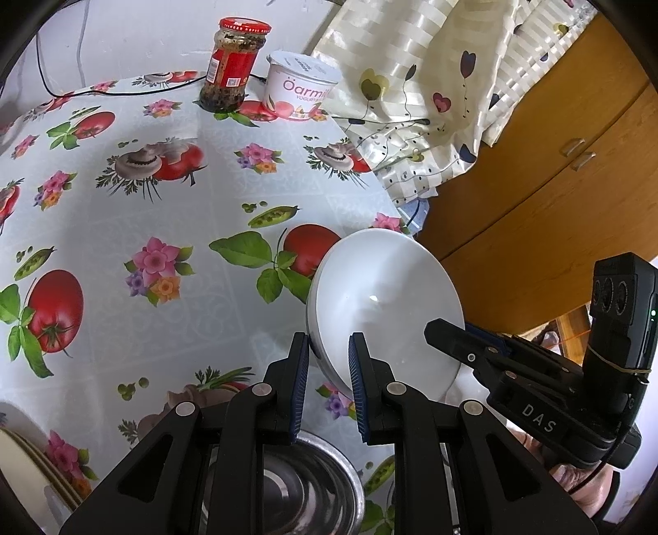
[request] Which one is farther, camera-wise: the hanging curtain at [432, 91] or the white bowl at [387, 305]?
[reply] The hanging curtain, I'd say.
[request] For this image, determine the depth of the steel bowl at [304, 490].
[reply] I'd estimate 5.4 inches.
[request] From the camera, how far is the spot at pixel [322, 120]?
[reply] Roughly 14.1 inches.
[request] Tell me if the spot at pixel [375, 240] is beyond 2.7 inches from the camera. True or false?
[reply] True.
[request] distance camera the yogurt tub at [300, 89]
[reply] Roughly 10.7 inches from the viewpoint.
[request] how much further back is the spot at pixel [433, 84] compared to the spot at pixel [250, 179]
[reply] 7.1 inches farther.
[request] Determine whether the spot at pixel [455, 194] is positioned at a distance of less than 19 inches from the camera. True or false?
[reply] False.
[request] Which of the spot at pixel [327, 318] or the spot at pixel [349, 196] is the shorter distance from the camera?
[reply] the spot at pixel [327, 318]
